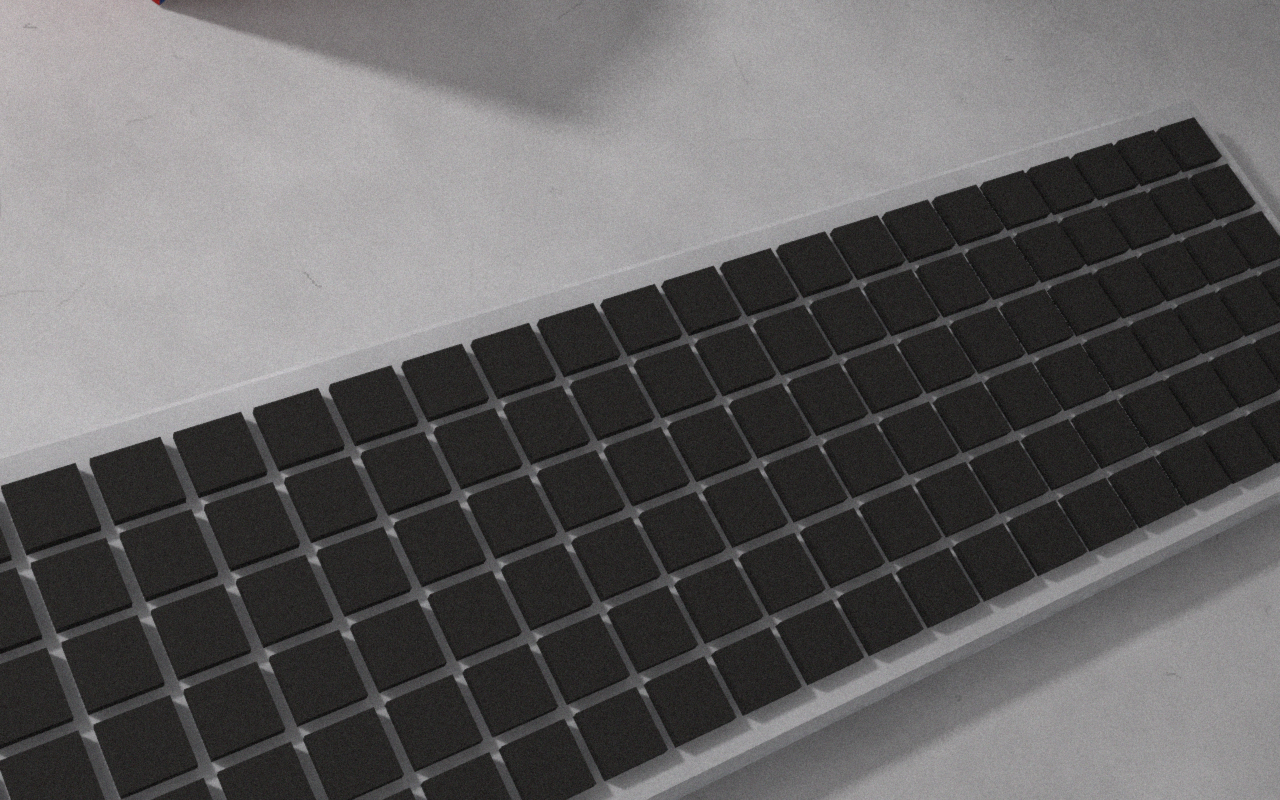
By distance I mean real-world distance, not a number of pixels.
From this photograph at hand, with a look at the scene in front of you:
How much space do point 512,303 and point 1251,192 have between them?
255 mm

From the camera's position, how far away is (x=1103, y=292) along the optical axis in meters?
0.460

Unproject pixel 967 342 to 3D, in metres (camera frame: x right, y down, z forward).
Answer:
(0.091, -0.016, 0.435)

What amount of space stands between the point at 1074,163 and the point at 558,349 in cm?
18.9

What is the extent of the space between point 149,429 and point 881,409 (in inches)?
7.34

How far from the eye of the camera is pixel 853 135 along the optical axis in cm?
48.3

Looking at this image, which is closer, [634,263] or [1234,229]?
[634,263]

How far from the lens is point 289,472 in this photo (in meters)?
0.361

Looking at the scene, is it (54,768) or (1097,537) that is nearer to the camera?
(54,768)

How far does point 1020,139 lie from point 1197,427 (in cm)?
11.3

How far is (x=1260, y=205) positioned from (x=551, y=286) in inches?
9.38

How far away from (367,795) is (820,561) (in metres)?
0.125

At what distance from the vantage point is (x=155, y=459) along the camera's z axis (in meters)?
0.350

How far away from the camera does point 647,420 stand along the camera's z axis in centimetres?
39.4

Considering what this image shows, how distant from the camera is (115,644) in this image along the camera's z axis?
0.328 m

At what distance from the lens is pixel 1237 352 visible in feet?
1.524

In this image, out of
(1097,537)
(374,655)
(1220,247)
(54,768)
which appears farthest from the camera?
(1220,247)

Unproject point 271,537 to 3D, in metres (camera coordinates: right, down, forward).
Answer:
(-0.082, 0.031, 0.349)

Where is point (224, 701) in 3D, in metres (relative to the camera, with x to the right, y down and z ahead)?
(-0.087, 0.063, 0.329)

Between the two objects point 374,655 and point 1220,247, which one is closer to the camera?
point 374,655

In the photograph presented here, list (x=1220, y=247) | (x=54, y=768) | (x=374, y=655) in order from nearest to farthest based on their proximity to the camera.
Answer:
(x=54, y=768), (x=374, y=655), (x=1220, y=247)

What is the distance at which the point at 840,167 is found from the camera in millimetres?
475

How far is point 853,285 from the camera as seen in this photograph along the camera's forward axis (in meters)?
0.437
